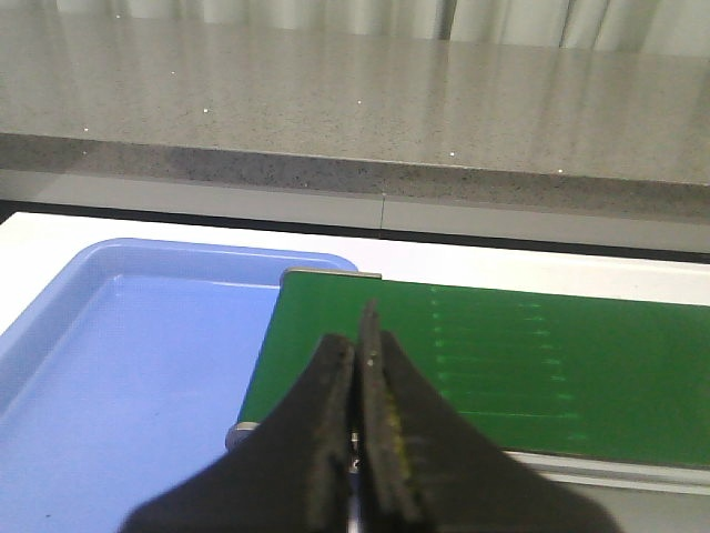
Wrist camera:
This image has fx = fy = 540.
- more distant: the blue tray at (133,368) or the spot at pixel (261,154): The spot at pixel (261,154)
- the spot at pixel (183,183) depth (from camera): 59.9cm
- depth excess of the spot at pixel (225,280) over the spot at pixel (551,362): 16.0cm
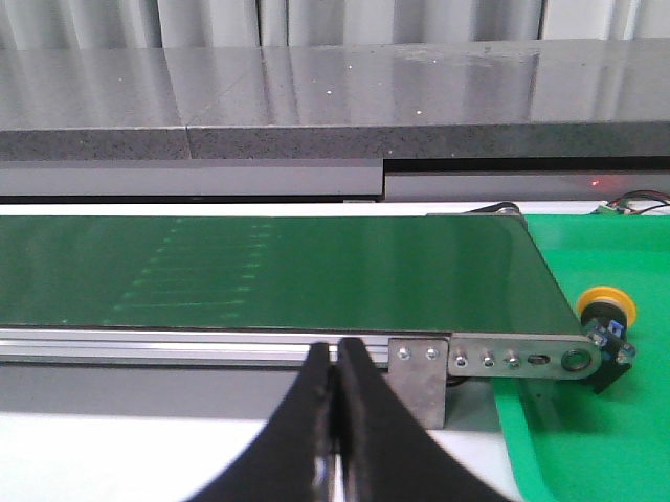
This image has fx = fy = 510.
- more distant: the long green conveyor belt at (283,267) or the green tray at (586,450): The long green conveyor belt
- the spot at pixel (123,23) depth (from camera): 110.4cm
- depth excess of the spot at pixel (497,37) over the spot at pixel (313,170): 49.1cm
